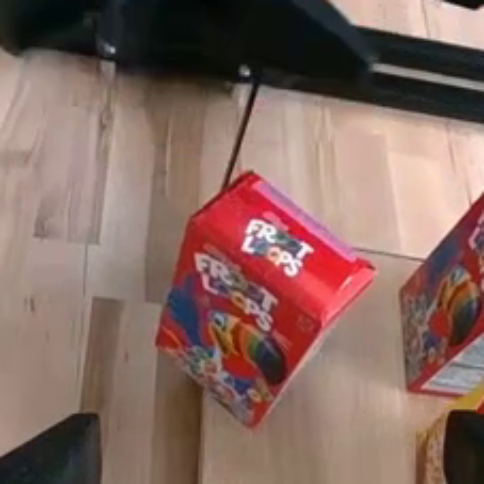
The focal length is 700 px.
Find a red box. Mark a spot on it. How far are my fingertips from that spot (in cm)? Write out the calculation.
Where the fingertips would meet: at (283, 440), depth ≈ 10.9 cm
Red box: at (271, 278), depth ≈ 28.1 cm
Ahead = object depth - fingertip depth = 28.1 - 10.9 = 17.2 cm
Right of the fingertips ≈ 1.2 cm
Down from the fingertips ≈ -3.6 cm
Total distance = sqrt(ahead^2 + right^2 + down^2) = sqrt(17.2^2 + 1.2^2 + (-3.6)^2) = 17.6 cm
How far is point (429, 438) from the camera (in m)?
0.374
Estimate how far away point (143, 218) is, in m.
0.487
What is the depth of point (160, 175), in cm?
50.9
